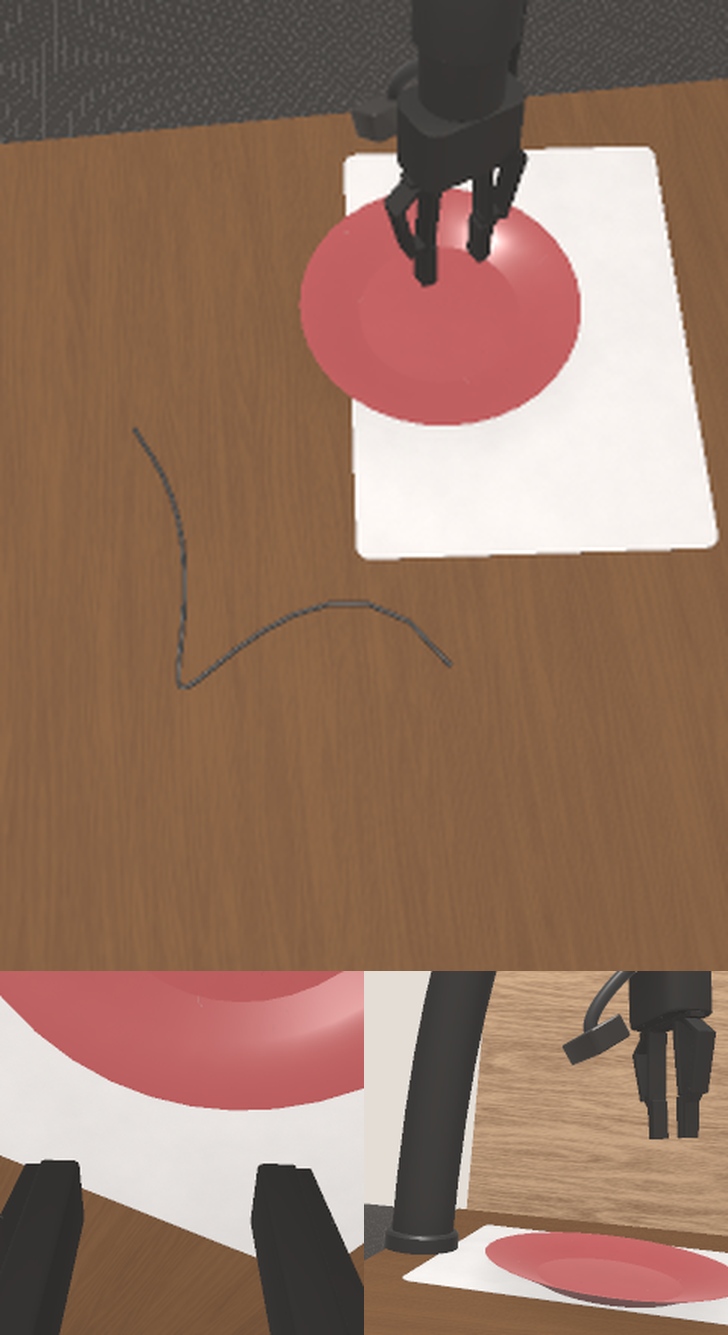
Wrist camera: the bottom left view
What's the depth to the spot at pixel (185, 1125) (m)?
0.315 m
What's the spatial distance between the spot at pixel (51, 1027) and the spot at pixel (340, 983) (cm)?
14.6 cm
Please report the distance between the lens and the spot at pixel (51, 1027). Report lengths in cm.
24.1 cm
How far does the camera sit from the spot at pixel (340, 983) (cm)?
23.6 cm
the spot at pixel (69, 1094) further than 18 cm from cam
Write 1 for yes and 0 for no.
1
